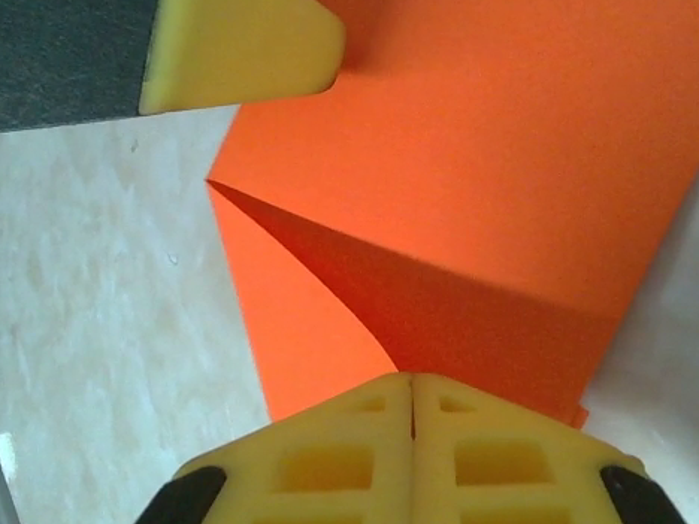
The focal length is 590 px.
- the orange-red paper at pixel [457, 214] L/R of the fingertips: right
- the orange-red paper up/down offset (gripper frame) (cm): up by 1.2
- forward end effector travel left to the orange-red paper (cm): 4.1
